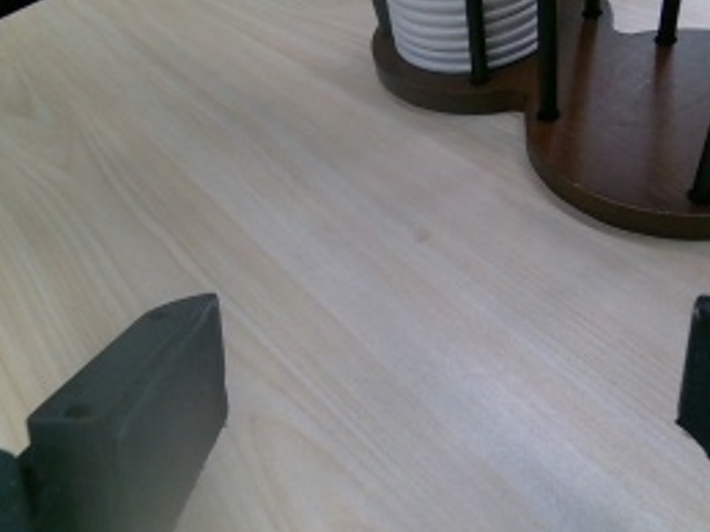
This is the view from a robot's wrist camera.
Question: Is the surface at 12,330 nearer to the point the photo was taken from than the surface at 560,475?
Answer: no

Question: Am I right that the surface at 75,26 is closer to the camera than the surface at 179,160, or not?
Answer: no

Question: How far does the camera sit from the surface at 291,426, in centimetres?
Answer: 17.0

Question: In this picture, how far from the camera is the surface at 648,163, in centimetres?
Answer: 18.9

